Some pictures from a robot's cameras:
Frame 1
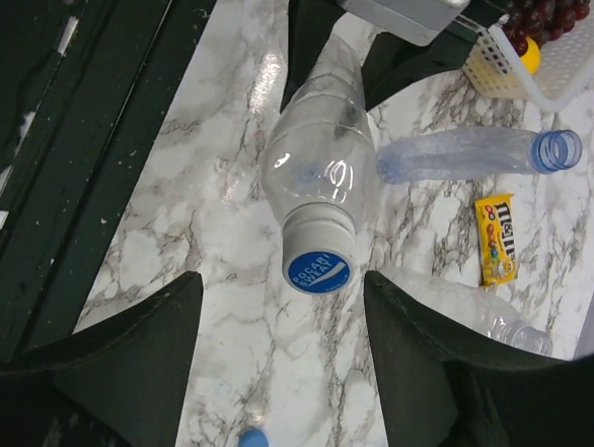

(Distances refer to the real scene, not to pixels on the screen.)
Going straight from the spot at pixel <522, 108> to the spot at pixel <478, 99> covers 9 cm.
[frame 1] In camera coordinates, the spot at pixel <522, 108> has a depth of 57 cm.
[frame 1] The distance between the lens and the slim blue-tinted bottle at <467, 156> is 36 cm.
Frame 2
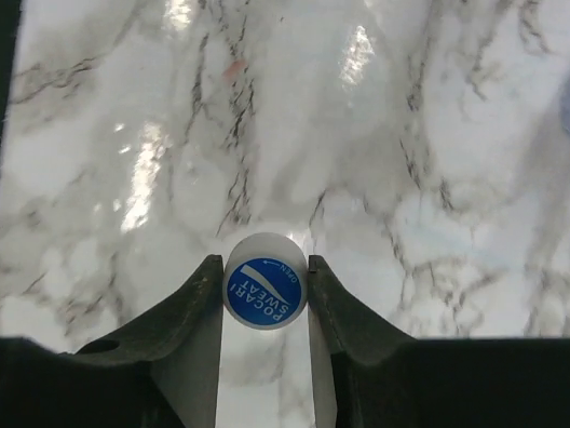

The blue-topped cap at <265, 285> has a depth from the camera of 14 cm.
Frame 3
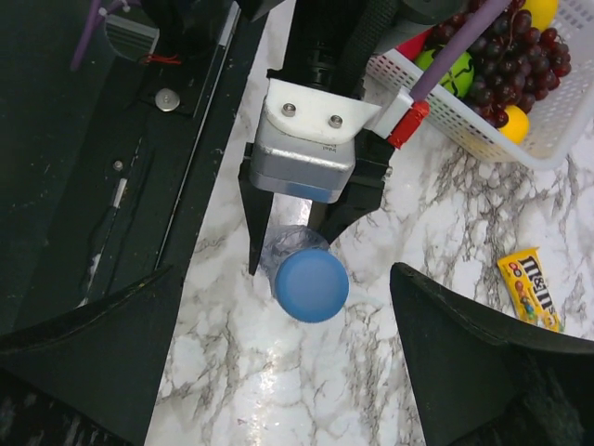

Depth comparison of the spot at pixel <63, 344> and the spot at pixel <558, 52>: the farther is the spot at pixel <558, 52>.
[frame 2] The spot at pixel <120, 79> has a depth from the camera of 18 cm.
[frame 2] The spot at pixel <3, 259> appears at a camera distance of 21 cm.
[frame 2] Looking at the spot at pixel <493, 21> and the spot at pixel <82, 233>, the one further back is the spot at pixel <82, 233>.
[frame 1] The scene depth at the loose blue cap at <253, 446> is 43 cm.
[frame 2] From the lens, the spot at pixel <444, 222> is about 20 cm away.
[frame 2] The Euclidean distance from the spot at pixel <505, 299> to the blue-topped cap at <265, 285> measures 15 cm.
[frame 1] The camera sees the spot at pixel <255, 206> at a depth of 43 cm.
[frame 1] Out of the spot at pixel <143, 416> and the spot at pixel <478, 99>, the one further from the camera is the spot at pixel <478, 99>.
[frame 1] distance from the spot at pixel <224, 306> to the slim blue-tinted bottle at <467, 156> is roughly 28 cm
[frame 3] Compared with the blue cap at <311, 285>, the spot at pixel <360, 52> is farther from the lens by 4 cm.
